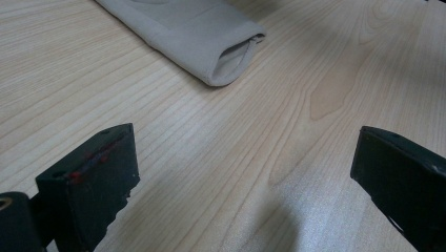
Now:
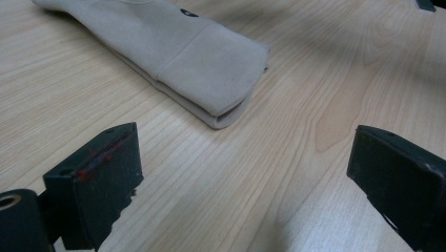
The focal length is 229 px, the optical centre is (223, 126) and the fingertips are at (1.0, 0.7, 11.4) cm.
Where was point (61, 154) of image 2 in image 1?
[45, 106]
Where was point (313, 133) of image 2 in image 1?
[308, 103]
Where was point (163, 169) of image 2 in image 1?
[155, 126]
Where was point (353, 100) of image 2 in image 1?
[348, 75]
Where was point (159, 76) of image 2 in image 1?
[152, 42]
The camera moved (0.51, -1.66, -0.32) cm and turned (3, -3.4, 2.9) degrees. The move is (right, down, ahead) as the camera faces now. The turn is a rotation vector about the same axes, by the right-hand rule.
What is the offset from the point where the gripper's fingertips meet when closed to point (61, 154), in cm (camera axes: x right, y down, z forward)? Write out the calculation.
Same point in image 1: (45, 106)
Lens distortion: small
With the camera's turn undone = (45, 106) rotated by (-3, 3.4, -2.9) degrees = (66, 127)
Shift in y = 127 - 154 = -27 px
Pixels from centre = 127 - 126 = 1 px
Depth = (focal length × move down - pixels from centre × move ahead) / shift = (229 × (-1.66) - 1 × (-0.32)) / (-27) = (-380.14 - (-0.32)) / (-27) = -379.82 / (-27) = 14.1 cm
Right of the camera = (x - centre x) × depth / focal length = (61 - 223) × 14.1 / 229 = -10.0 cm
Down from the camera = (y - centre y) × depth / focal length = (154 - 126) × 14.1 / 229 = 1.7 cm
Offset = (right, down, depth) - fingertips = (-10.0, 1.7, 14.1) - (1.0, 0.7, 11.4) = (-11.0, 1.0, 2.7) cm
If I closed now, would that point be between the fingertips? no
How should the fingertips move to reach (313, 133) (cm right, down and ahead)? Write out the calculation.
Same point in image 1: (308, 103)
Lens distortion: small
With the camera's turn undone = (308, 103) rotated by (-3, 3.4, -2.9) degrees = (322, 110)
Shift in y = 110 - 133 = -23 px
Pixels from centre = 110 - 126 = -16 px
Depth = (focal length × move down - pixels from centre × move ahead) / shift = (229 × (-1.66) - (-16) × (-0.32)) / (-23) = (-380.14 - 5.12) / (-23) = -385.26 / (-23) = 16.8 cm
Right of the camera ≈ 6.7 cm
Down from the camera ≈ 0.6 cm
Offset = (right, down, depth) - fingertips = (6.7, 0.6, 16.8) - (1.0, 0.7, 11.4) = (5.7, -0.1, 5.4) cm
If I closed now, would that point be between the fingertips? no
